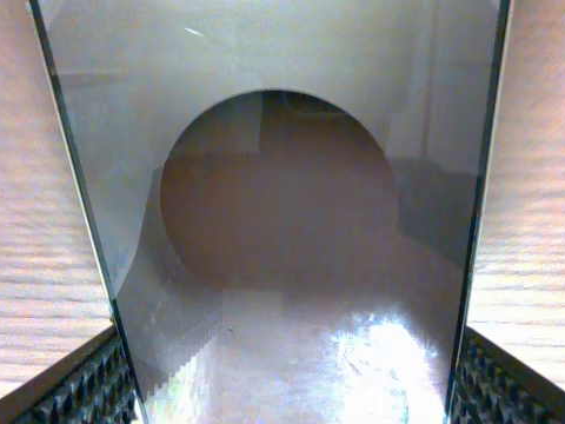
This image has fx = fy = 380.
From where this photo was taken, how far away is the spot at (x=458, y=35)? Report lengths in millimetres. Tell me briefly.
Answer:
From where the picture was taken, the spot at (x=458, y=35) is about 80 mm away.
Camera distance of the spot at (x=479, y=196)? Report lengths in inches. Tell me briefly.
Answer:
In camera coordinates, the spot at (x=479, y=196) has a depth of 3.7 in.
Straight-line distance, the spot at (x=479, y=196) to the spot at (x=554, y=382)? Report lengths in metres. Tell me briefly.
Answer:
The estimated distance from the spot at (x=554, y=382) to the spot at (x=479, y=196) is 0.079 m.
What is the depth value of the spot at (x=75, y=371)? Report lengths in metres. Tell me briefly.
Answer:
From where the picture was taken, the spot at (x=75, y=371) is about 0.071 m away.
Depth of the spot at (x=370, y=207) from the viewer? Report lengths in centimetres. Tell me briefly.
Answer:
The estimated depth of the spot at (x=370, y=207) from the camera is 9.3 cm.
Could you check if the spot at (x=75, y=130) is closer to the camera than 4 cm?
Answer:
no
